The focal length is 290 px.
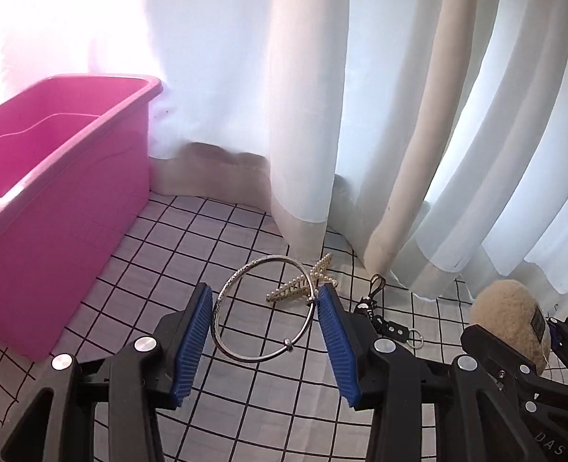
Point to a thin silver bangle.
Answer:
(247, 356)

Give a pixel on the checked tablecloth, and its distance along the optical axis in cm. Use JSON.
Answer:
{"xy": [265, 430], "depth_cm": 23.4}

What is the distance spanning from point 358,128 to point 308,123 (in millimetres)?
104

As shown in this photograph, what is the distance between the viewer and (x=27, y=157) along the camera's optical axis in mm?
310

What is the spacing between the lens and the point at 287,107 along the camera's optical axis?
265mm

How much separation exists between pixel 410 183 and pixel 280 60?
17.6 centimetres

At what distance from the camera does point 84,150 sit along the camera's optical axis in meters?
0.194

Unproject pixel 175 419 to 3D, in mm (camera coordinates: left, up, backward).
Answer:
(101, -184, -222)

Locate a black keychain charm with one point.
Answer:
[378,317]

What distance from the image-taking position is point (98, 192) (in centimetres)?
25.7

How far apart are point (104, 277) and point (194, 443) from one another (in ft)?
0.733

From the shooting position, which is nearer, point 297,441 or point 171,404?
point 171,404

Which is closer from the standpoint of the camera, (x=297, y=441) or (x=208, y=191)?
(x=297, y=441)

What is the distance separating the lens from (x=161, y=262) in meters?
0.345

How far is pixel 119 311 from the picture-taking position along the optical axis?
0.286 metres

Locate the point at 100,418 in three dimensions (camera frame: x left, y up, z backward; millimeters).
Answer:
(176, -189, -198)

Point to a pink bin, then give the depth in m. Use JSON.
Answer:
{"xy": [54, 242], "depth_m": 0.202}

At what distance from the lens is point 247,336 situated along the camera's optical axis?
302 mm

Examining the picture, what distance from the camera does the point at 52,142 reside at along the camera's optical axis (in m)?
0.352

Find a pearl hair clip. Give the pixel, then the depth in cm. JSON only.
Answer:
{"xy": [298, 289], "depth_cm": 34.9}

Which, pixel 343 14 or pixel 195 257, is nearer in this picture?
pixel 343 14

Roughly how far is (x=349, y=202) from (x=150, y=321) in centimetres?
29.7
